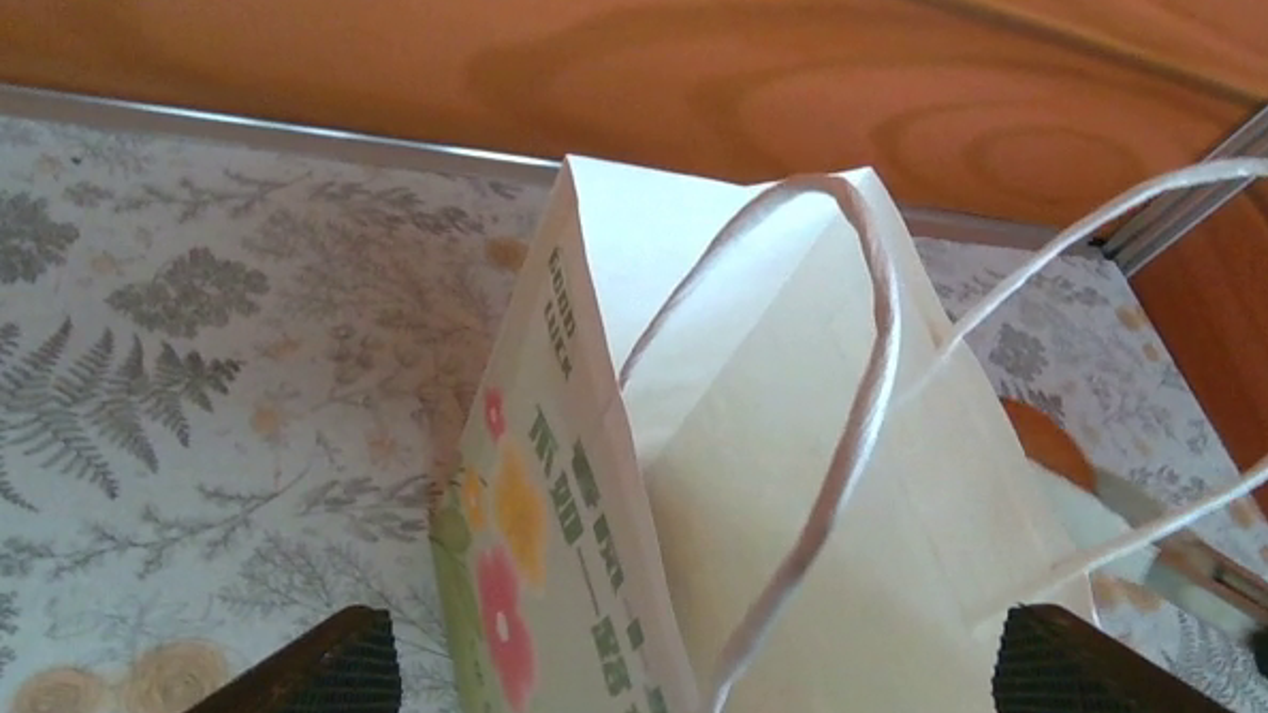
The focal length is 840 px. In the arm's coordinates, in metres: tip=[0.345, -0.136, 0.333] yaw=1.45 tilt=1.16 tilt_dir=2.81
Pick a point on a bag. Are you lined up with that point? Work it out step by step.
Bag: at (694, 334)
Going straight down, the gripper lands: below the image
Gap right in the image ≈ 0.067 m
Gap up in the image ≈ 0.175 m
Image right, in the arm's axes = (cos(yaw), sin(yaw)) = (cos(1.45), sin(1.45)) = (0.121, 0.993)
Image up, in the arm's axes = (-sin(yaw), cos(yaw)) = (-0.993, 0.121)
Move = gap right × image right + gap up × image up = 0.067 × (0.121, 0.993) + 0.175 × (-0.993, 0.121) = (-0.166, 0.088) m
Goal = tip + move = (0.345, -0.136) + (-0.166, 0.088) = (0.179, -0.048) m
Length of the move = √((-0.166)² + 0.088²) = 0.188 m
Lined up (within 0.02 m)? 0.188 ≥ 0.02, so no
